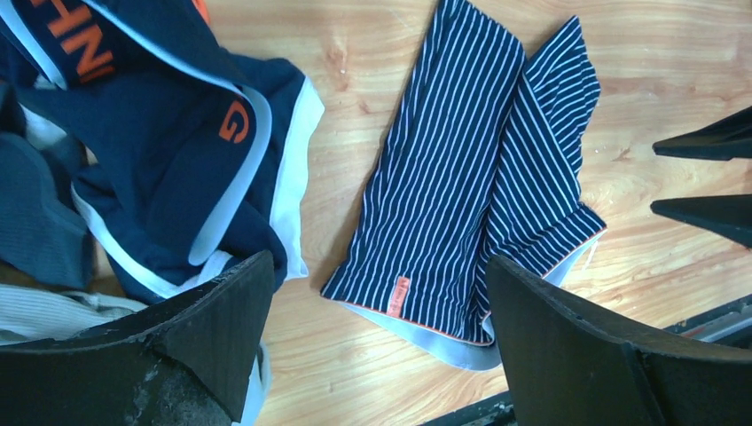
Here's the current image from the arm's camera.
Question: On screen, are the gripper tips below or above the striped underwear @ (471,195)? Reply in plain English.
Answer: The gripper tips appear below the striped underwear @ (471,195) in the 2D image.

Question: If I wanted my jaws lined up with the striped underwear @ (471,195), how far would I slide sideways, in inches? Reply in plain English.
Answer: The side offset from the fingertips to the striped underwear @ (471,195) works out to 2.6 inches right.

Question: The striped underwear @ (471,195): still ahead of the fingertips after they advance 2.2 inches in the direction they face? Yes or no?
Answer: Yes

